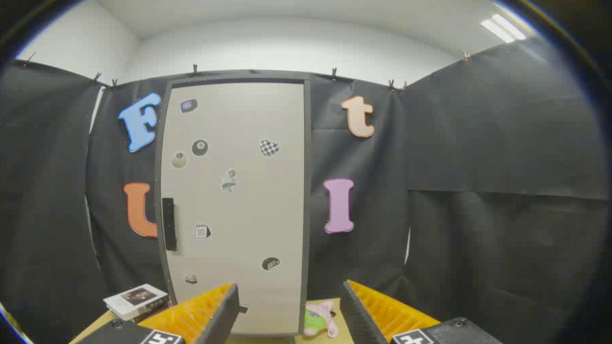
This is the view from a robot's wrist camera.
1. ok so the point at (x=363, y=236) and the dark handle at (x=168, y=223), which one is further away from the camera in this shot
the point at (x=363, y=236)
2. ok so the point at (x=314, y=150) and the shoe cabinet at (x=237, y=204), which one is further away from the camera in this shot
the point at (x=314, y=150)
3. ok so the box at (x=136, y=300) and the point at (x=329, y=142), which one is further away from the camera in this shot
the point at (x=329, y=142)
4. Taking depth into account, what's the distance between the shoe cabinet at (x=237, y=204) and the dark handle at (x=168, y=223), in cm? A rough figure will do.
19 centimeters
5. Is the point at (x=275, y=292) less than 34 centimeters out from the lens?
no
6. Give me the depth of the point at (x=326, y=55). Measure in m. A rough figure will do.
1.27 meters
